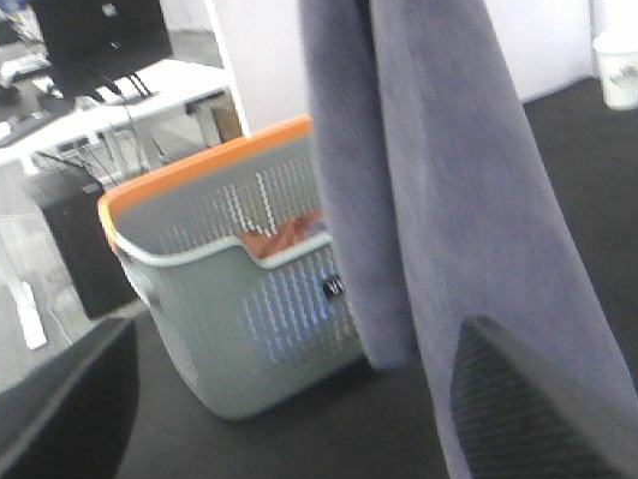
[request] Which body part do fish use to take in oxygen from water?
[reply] Most fish use their gills to take in oxygen from water.
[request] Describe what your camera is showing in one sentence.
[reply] A grey-blue cloth hangs in front of a grey plastic basket on a dark surface, with a white cup at the right edge and a blurry white table in the background.
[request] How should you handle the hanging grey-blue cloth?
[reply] Pinch a fold of the fabric firmly and move it slowly so it doesn't snag on the basket.
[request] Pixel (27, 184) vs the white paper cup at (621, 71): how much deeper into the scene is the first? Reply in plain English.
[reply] Pixel (27, 184) is farther from the camera than the white paper cup at (621, 71) by 1.26 meters.
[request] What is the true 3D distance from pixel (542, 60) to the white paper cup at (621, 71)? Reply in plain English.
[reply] The vector from pixel (542, 60) to the white paper cup at (621, 71) has a length of 0.18 meters.
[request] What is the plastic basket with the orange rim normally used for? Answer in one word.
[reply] Storage
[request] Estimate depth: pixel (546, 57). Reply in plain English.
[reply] Measured from the camera, pixel (546, 57) is 1.22 meters away.
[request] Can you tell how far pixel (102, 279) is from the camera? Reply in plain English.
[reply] From the lens, pixel (102, 279) is about 2.25 meters away.
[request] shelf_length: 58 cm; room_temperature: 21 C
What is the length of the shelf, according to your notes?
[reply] 58 cm
